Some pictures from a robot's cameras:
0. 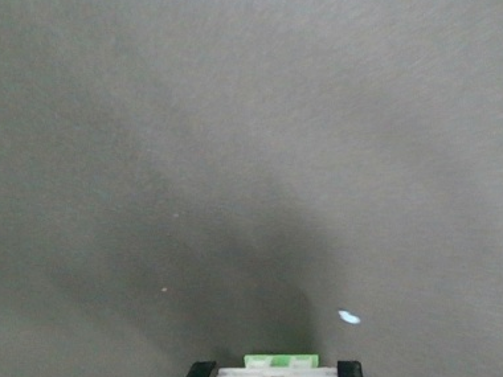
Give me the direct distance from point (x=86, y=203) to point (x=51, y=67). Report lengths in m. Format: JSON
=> {"result_m": 0.045}
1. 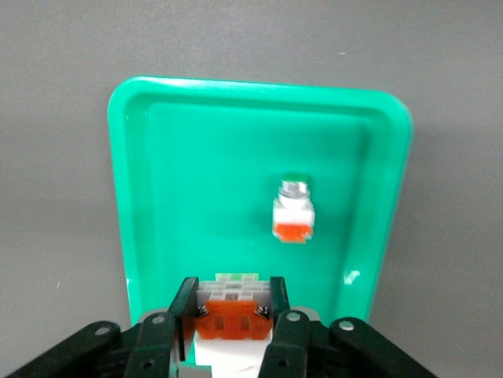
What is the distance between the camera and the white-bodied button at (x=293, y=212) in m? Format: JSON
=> {"result_m": 0.289}
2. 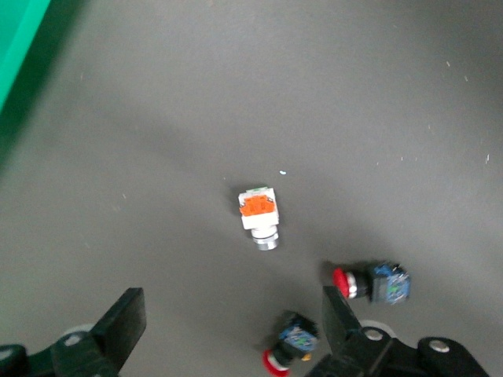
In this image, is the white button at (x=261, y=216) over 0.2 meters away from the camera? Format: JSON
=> {"result": true}
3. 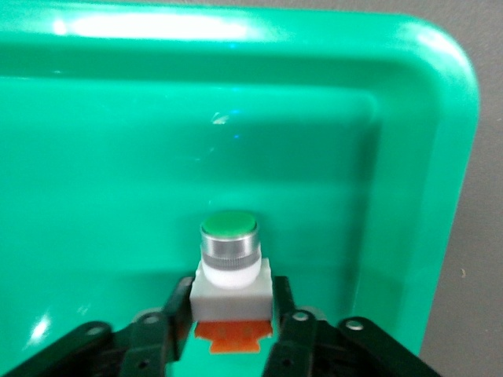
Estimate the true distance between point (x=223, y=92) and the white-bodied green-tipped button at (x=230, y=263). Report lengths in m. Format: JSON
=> {"result_m": 0.075}
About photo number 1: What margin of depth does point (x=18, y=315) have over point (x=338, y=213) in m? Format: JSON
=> {"result_m": 0.086}
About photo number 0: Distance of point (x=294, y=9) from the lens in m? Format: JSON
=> {"result_m": 0.160}
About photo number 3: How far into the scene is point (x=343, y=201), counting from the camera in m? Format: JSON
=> {"result_m": 0.152}
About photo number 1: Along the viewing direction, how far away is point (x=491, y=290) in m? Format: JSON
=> {"result_m": 0.337}
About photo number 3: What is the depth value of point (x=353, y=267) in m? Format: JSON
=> {"result_m": 0.163}
